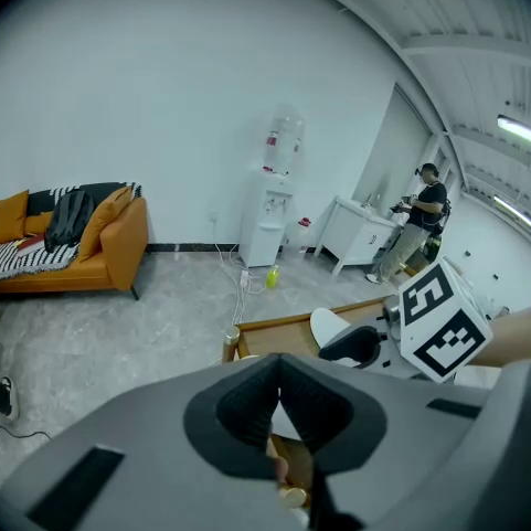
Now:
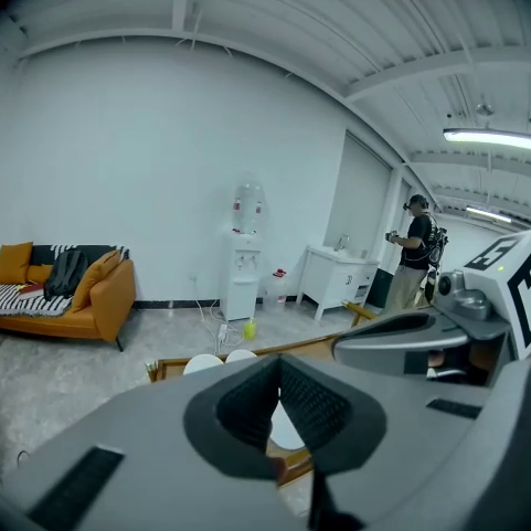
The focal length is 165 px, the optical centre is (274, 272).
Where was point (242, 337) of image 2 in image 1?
[264, 285]
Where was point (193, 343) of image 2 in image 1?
[214, 290]
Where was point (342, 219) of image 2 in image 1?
[374, 175]
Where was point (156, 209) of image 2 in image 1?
[174, 138]
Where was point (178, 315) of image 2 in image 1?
[195, 258]
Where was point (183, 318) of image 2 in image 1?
[201, 262]
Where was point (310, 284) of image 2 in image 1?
[333, 237]
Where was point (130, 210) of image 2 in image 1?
[144, 140]
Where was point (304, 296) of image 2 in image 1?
[323, 249]
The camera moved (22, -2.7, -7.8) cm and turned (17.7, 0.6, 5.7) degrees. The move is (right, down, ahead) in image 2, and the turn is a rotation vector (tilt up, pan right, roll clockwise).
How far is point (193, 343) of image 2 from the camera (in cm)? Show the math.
Same point in image 1: (214, 290)
Lens distortion: too large to triangulate
Depth by eye ≈ 123.1 cm
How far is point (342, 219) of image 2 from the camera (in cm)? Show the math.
Same point in image 1: (374, 175)
Lens distortion: too large to triangulate
Depth by eye ≈ 228.0 cm
